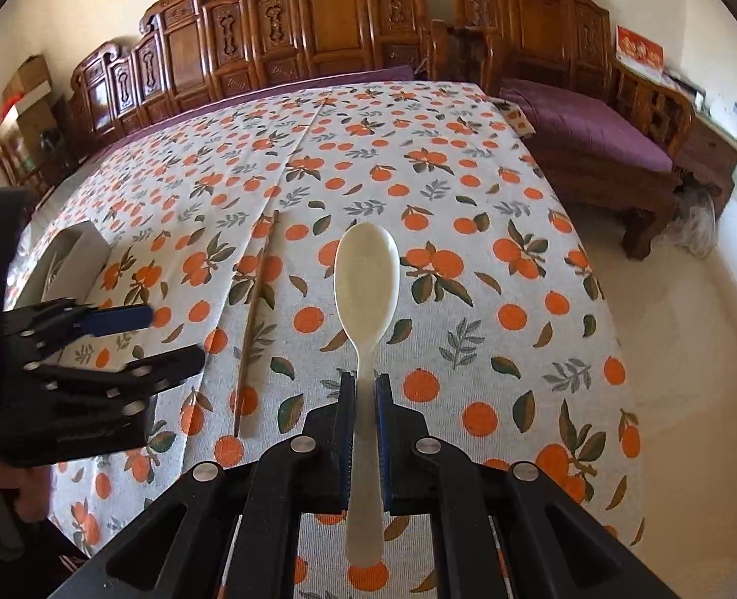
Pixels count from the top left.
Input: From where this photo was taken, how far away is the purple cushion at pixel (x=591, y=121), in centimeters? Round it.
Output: 61 centimeters
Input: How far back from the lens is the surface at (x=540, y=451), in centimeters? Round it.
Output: 14 centimeters
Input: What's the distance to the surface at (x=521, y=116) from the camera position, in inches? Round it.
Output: 22 inches
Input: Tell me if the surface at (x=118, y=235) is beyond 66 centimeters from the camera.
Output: no
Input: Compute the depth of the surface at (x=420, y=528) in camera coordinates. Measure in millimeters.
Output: 130 millimeters
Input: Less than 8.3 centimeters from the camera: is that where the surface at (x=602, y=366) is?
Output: no
